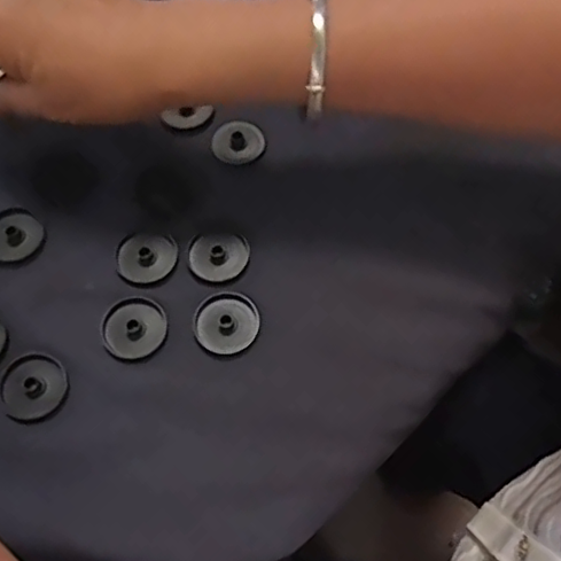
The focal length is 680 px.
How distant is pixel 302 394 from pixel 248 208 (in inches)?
4.30

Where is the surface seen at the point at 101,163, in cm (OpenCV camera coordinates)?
(-10.3, -6.7, 39.5)

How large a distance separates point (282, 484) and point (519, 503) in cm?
14.1

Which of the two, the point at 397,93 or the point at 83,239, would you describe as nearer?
the point at 397,93

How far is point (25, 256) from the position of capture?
1.237 ft

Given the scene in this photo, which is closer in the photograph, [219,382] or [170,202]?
[219,382]

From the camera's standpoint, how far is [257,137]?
400 mm

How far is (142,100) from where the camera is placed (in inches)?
12.56

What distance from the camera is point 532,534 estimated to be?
322mm

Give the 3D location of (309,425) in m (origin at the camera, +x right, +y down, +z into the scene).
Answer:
(0.014, 0.072, 0.338)

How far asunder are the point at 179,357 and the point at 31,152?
15.5 centimetres

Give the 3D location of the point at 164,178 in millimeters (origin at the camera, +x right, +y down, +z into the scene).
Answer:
(-66, -58, 392)

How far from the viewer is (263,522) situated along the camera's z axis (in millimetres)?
318

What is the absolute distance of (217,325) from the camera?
0.355 meters

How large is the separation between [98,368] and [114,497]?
6.6 centimetres

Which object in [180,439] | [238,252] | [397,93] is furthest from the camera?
[238,252]

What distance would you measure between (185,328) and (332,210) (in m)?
0.103

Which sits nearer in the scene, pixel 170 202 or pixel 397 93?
pixel 397 93

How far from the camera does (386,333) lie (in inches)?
14.28

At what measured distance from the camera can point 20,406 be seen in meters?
0.338

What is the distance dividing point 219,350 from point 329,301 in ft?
0.213

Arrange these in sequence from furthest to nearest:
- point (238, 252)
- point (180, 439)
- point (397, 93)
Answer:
point (238, 252)
point (180, 439)
point (397, 93)

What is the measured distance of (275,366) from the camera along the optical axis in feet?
1.148
